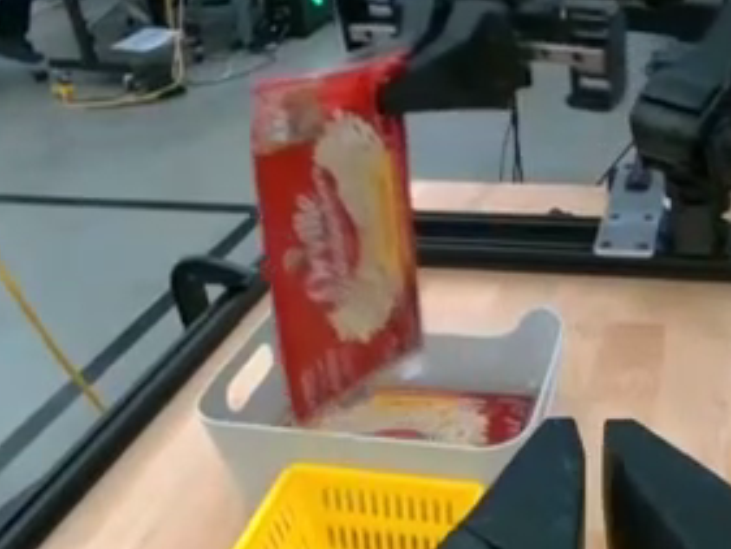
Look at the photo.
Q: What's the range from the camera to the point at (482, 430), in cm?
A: About 51.3 cm
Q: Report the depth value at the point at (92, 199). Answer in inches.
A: About 129.6 in
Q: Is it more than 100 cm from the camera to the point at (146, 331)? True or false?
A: True
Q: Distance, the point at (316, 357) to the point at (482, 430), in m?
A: About 0.143 m
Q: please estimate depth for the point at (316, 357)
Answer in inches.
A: About 16.6 in
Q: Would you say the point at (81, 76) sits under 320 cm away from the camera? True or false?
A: False
